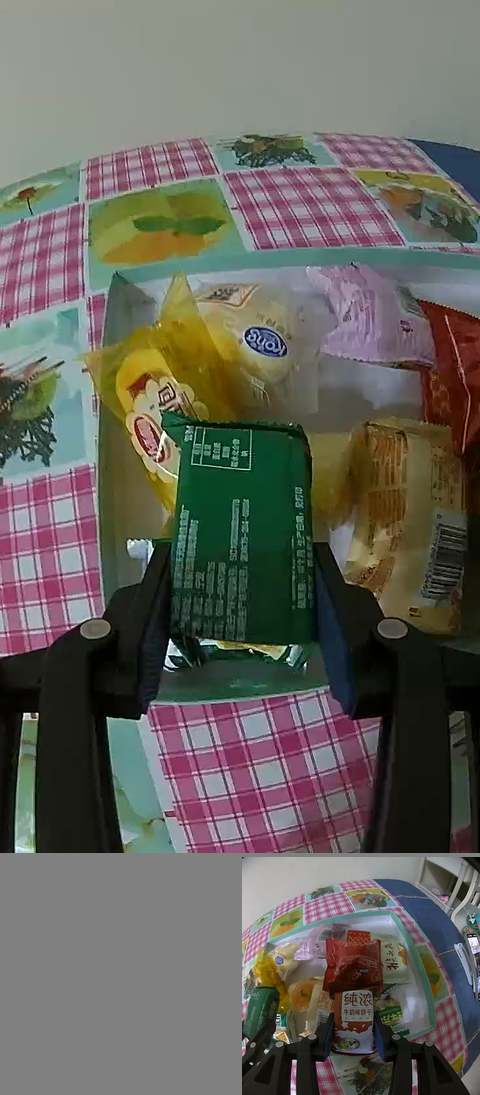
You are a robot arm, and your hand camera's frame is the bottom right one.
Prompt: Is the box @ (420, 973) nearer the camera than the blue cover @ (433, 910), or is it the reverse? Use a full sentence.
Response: In the comparison between the box @ (420, 973) and the blue cover @ (433, 910), the closer to the camera is the box.

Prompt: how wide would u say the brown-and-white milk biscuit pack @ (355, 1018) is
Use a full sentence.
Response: Edge to edge, the brown-and-white milk biscuit pack @ (355, 1018) spans 37 mm.

